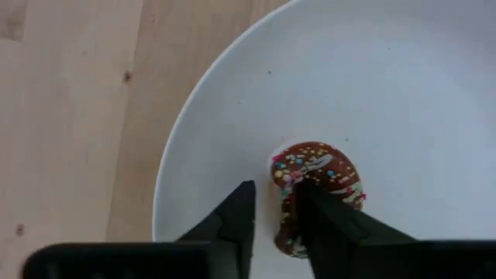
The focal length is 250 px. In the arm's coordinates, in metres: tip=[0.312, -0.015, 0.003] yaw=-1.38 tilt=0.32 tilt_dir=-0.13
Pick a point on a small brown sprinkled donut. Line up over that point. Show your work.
Small brown sprinkled donut: pixel (317, 178)
Spot straight below the gripper: (273, 185)
Offset right in the picture ~ 0.016 m
Offset up in the picture ~ 0.005 m
Picture right, in the arm's axes = (cos(yaw), sin(yaw)) = (cos(-1.38), sin(-1.38)) = (0.190, -0.982)
Picture up, in the arm's axes = (-sin(yaw), cos(yaw)) = (0.982, 0.190)
Move = offset right * picture right + offset up * picture up = 0.016 * (0.190, -0.982) + 0.005 * (0.982, 0.190) = (0.008, -0.015) m
Target = tip + move = (0.312, -0.015) + (0.008, -0.015) = (0.320, -0.030) m
Distance to move = sqrt(0.008**2 + (-0.015)**2) = 0.017 m
Lined up to begin with (within 0.02 m)? 0.017 < 0.02, so yes
